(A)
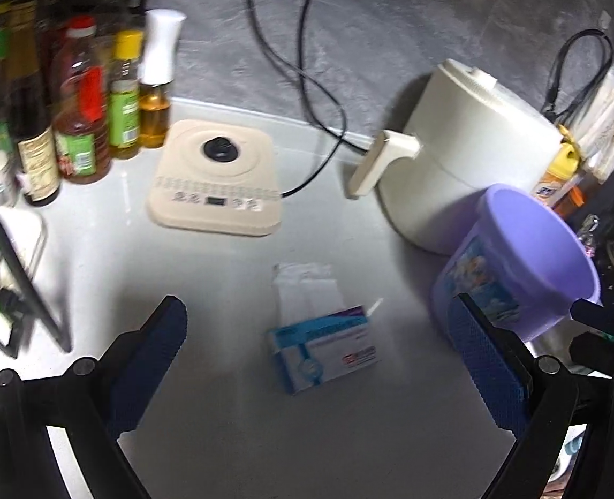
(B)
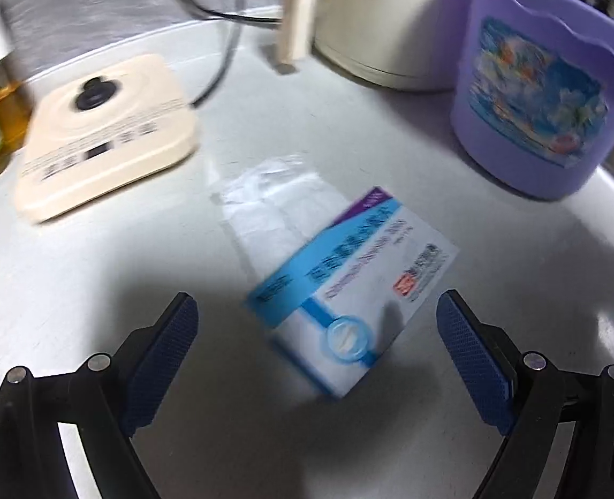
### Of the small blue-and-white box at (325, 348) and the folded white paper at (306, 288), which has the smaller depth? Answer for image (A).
small blue-and-white box

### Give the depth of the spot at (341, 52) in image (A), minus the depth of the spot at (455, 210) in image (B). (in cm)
22.8

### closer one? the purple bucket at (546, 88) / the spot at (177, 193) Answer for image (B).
purple bucket at (546, 88)

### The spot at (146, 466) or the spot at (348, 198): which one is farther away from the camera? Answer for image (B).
spot at (348, 198)

